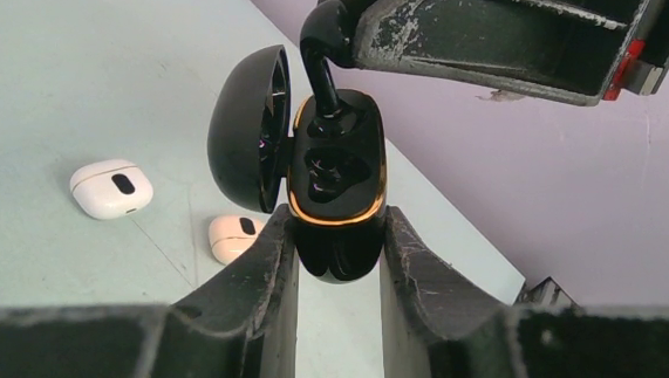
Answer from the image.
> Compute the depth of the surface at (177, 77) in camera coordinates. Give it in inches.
21.3 inches
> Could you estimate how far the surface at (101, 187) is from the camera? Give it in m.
0.358 meters
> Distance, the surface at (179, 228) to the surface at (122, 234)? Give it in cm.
4.6 centimeters
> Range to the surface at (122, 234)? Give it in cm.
36.9 centimeters
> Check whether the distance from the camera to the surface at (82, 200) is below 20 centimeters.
nope
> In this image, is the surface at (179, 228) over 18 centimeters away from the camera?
yep
